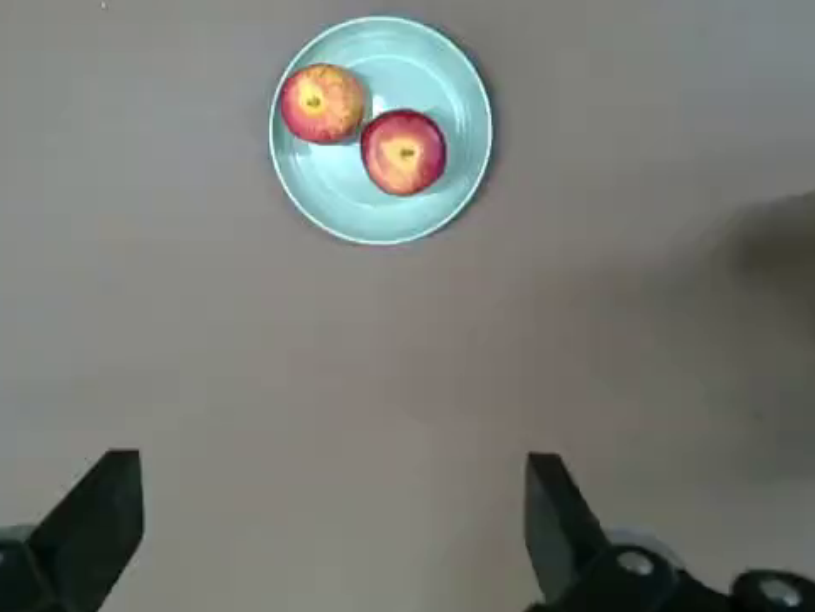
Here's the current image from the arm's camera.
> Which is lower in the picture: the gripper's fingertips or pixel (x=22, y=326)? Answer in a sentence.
In the picture, the gripper's fingertips appear lower than pixel (x=22, y=326).
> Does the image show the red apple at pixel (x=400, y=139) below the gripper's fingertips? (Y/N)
N.
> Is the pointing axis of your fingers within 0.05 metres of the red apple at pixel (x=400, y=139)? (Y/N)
N
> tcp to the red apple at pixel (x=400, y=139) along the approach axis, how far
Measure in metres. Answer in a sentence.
The remaining forward travel before the fingers are even with the red apple at pixel (x=400, y=139) is 0.400 metres.
